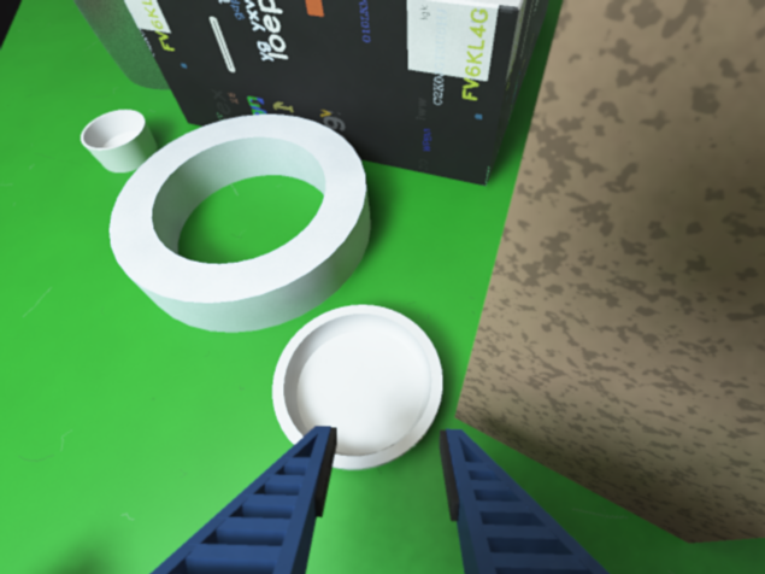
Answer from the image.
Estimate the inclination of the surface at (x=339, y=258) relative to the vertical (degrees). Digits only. 0
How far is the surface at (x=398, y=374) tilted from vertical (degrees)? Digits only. 90
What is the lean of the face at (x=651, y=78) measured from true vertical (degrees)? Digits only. 0
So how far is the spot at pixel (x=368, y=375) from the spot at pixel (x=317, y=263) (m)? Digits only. 0.05
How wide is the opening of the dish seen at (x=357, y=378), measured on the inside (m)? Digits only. 0.05
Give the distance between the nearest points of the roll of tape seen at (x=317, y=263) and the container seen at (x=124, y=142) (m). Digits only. 0.03
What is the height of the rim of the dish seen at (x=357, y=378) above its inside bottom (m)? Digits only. 0.01
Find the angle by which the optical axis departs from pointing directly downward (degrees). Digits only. 33
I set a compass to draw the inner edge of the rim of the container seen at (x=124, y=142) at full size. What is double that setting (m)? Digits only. 0.03
